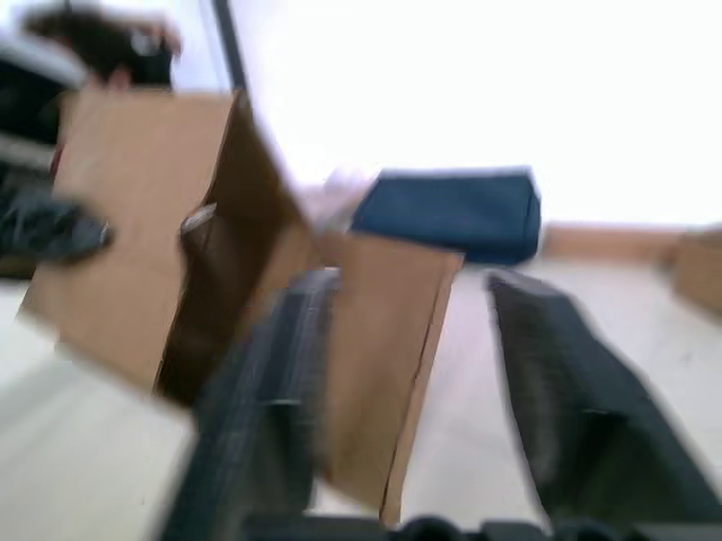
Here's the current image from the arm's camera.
How far away does point <283, 431> sit from the point where this was shot?
Options: 6.4 cm | 1.8 cm | 3.4 cm
Answer: 6.4 cm
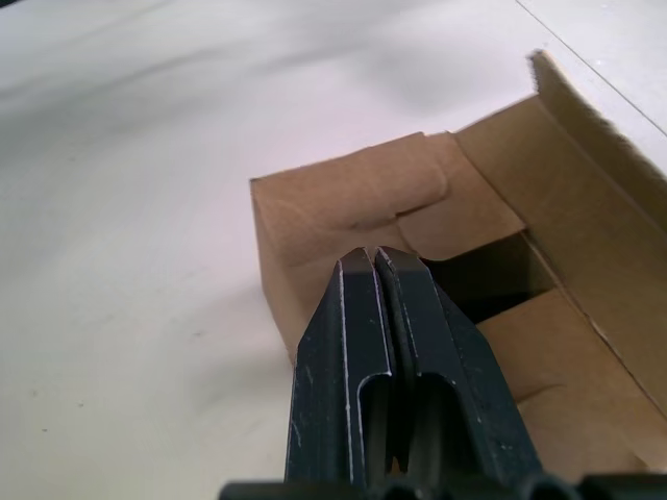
How far away does point <321, 211> sit from the point where this was shot?
Options: 20.8 cm | 11.3 cm
Answer: 11.3 cm
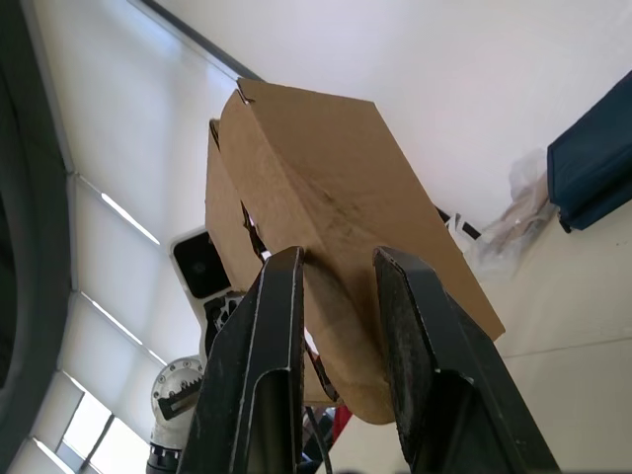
How far away does point <434, 330> sit from the point where this was shot?
Options: 3.5 cm | 6.4 cm | 11.8 cm
Answer: 6.4 cm
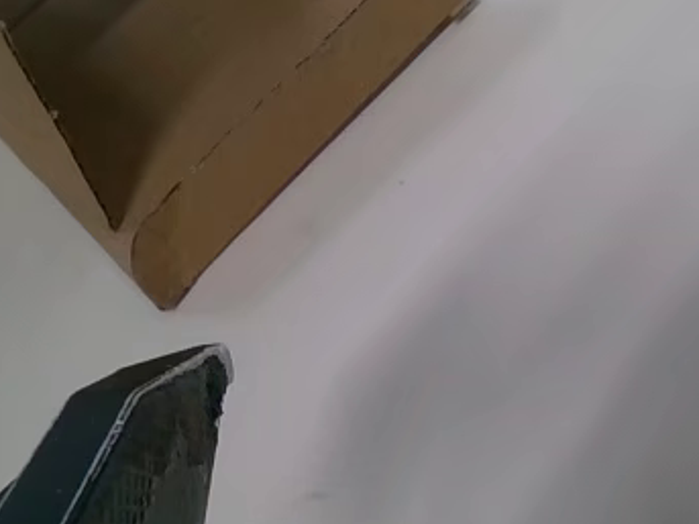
How far away does point <382, 231> sit from the point where this was shot?
Options: 5.2 cm | 9.5 cm | 17.1 cm
Answer: 17.1 cm
